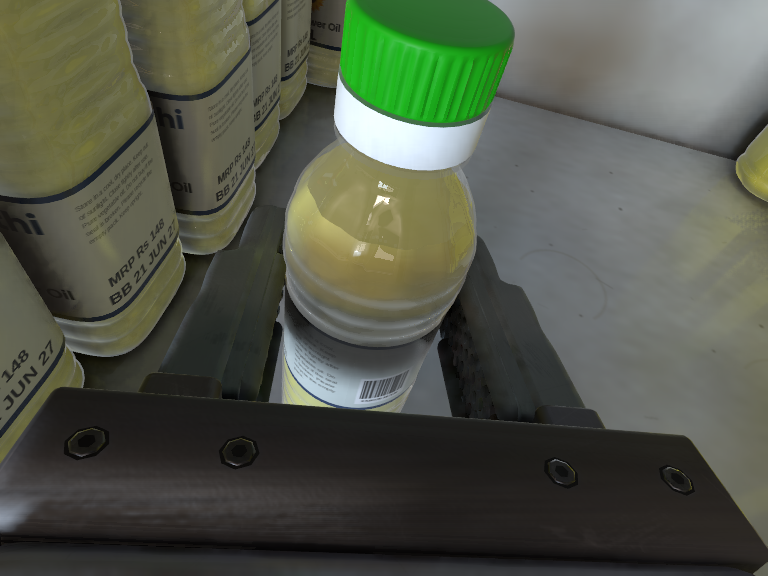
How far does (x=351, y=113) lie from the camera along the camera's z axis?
0.275 feet

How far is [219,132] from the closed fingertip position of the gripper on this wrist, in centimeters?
11.3

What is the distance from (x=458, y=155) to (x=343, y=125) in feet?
0.073

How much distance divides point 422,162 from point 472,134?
1.1 cm

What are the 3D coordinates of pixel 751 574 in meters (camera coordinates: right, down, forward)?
(0.046, 0.036, 0.058)

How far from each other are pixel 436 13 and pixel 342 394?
101 millimetres

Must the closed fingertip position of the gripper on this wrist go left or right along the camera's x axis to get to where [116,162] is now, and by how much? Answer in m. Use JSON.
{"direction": "left", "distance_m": 0.088}

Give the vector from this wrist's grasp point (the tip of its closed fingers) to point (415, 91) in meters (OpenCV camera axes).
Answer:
(0.011, -0.022, -0.078)

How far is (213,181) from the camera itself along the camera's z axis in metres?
0.231

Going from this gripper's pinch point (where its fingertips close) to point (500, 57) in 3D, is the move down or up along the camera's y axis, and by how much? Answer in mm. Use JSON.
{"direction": "up", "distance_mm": 27}

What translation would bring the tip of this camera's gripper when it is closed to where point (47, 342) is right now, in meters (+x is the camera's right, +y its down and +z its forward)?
(-0.117, 0.030, 0.018)

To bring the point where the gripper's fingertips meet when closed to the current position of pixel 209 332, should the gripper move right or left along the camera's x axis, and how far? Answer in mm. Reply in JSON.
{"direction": "left", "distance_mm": 27}

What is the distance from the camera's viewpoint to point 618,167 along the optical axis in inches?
16.48

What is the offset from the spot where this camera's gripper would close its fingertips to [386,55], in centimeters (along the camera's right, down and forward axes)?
(0.6, -2.6, -8.1)

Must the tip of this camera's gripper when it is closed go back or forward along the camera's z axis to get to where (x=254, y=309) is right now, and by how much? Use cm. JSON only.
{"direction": "back", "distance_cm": 5.4}

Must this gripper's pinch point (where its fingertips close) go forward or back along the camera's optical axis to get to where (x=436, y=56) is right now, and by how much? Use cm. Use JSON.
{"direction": "back", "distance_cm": 8.2}

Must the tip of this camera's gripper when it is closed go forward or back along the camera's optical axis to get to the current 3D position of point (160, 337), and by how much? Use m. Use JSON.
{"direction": "forward", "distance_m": 0.082}

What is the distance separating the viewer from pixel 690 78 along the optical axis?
1.434 feet

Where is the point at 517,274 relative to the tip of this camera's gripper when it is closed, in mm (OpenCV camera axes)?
(94, 1, 156)

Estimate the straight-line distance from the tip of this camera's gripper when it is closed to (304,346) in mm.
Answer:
39
